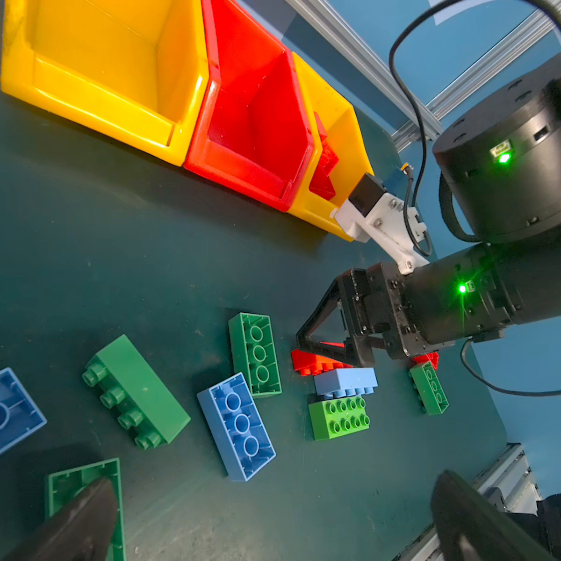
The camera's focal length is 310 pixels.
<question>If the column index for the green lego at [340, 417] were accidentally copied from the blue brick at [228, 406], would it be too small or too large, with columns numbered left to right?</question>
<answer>Too small.</answer>
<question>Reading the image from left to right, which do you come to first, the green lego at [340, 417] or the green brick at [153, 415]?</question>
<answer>The green brick.</answer>
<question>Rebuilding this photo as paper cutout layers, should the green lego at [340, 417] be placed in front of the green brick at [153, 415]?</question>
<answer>No.</answer>
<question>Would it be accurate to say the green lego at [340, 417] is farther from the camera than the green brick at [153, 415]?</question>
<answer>Yes.</answer>
